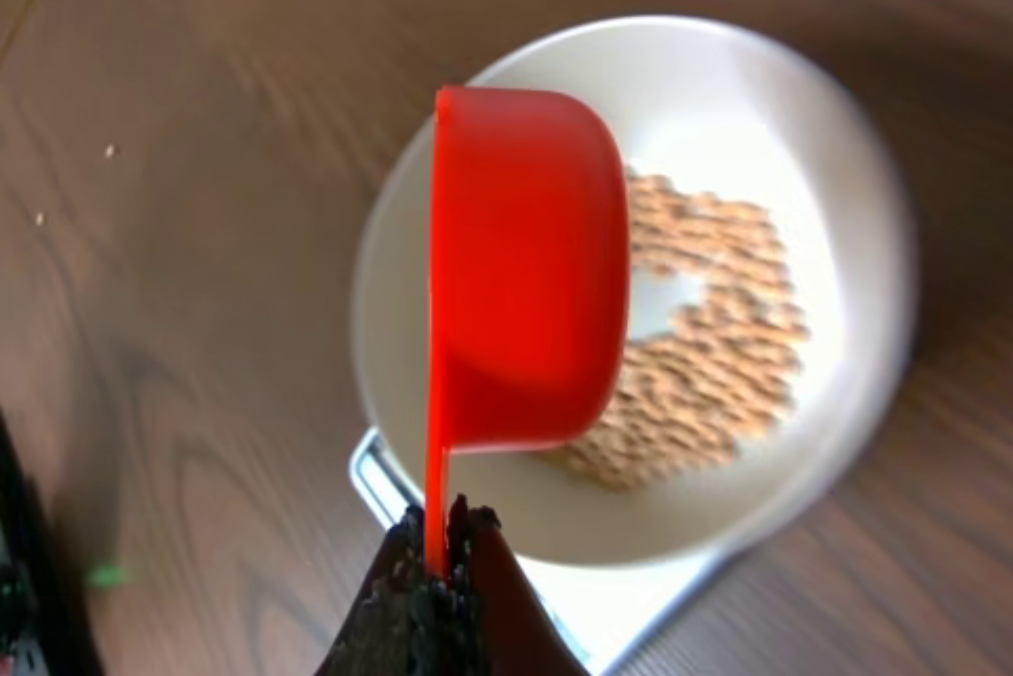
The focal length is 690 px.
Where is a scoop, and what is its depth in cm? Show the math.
Position in the image: (529, 251)
Endpoints: (430, 331), (624, 335)
Apparent size = √((624 - 430)² + (335 - 331)²) = 194 px
Physical size ≈ 2.8 cm
Depth = focal length · physical size / apparent size = 690 · 2.8 / 194 = 10.0 cm
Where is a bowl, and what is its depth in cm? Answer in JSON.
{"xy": [731, 121], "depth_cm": 21.2}
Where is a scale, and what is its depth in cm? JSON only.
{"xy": [609, 605], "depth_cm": 25.6}
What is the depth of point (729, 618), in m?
0.25
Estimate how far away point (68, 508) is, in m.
0.53
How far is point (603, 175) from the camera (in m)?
0.10
